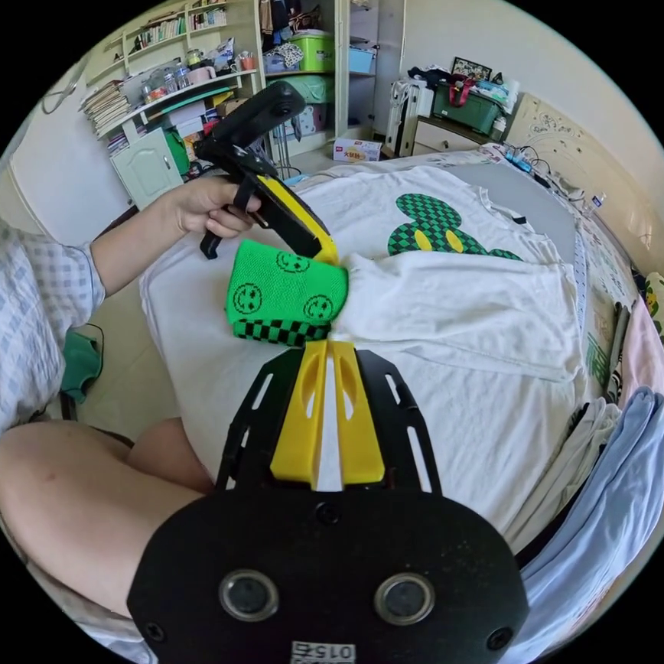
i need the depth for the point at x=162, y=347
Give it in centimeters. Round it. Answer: 25
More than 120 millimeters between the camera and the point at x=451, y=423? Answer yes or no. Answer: Yes
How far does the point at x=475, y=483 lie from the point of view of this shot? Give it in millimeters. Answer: 162
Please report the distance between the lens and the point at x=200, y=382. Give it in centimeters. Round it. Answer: 22
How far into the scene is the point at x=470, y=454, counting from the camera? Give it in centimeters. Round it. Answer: 18
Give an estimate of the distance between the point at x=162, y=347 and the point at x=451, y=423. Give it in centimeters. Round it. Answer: 37
